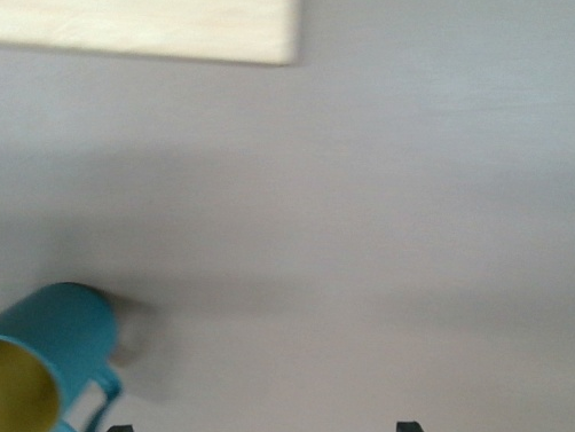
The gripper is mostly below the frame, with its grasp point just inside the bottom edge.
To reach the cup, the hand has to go left.
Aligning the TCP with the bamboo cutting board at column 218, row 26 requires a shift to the left.
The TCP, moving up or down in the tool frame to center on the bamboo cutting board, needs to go 7.8 inches up.
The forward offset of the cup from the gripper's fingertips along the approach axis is 5.7 inches.
